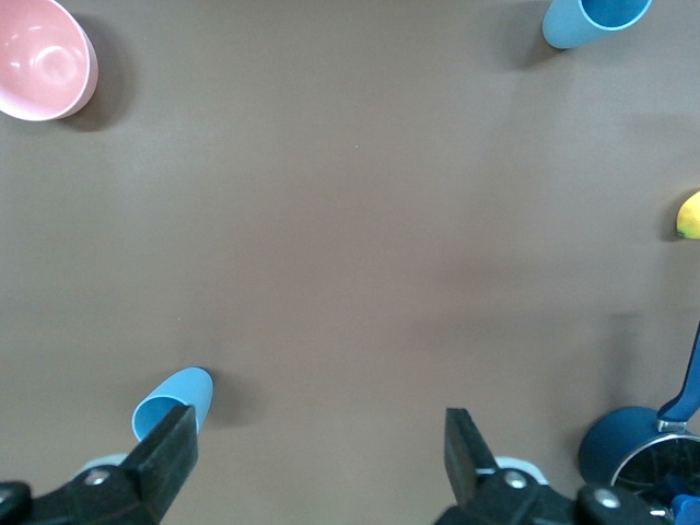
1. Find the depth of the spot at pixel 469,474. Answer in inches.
The depth is 4.6 inches.
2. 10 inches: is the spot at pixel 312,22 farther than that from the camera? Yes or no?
yes
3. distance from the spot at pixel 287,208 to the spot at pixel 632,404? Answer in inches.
22.8 inches
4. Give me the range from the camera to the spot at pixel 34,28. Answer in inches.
Maybe 19.5 inches.
